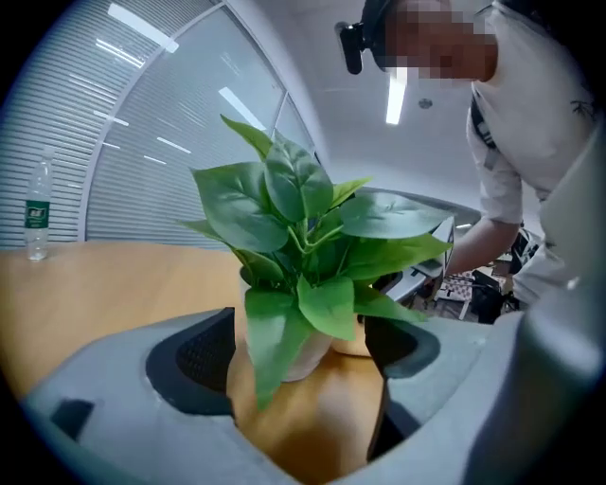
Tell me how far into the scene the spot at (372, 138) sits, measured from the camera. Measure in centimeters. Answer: 256.5 cm
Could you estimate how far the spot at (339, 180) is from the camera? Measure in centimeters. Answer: 299.6 cm
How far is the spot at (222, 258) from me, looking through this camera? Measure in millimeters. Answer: 491 mm
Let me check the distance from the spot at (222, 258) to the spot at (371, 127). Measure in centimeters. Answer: 347.2 cm
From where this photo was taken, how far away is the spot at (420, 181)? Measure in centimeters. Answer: 240.0 cm
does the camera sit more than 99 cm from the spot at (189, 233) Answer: no
